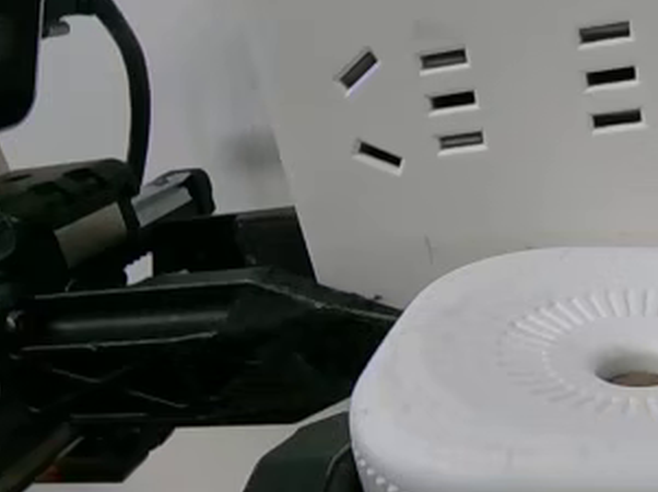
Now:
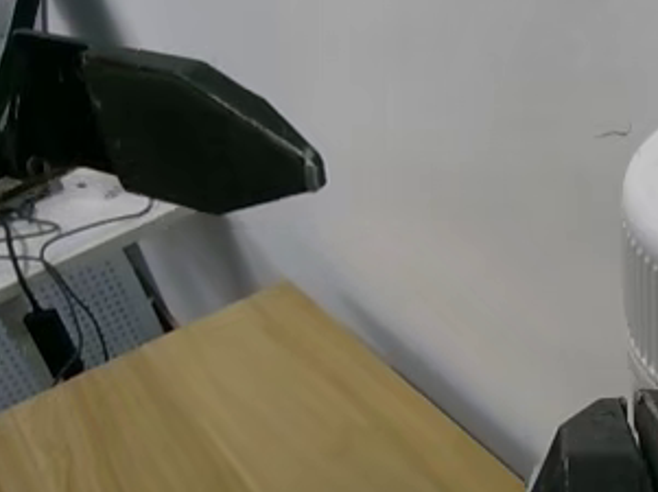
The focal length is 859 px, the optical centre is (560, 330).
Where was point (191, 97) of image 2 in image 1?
moved
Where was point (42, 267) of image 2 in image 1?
out of view
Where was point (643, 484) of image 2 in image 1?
on the gripper
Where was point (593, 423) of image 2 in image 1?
on the gripper
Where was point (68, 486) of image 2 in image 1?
out of view
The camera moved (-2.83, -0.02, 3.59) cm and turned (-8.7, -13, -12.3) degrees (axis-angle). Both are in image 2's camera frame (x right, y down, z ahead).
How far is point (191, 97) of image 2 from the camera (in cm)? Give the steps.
Match in image 1: it moved, so can't triangulate
Depth by eye: about 14.5 cm
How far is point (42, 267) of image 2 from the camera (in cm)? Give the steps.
Match in image 1: out of view, so can't triangulate
Depth by eye: about 80.8 cm
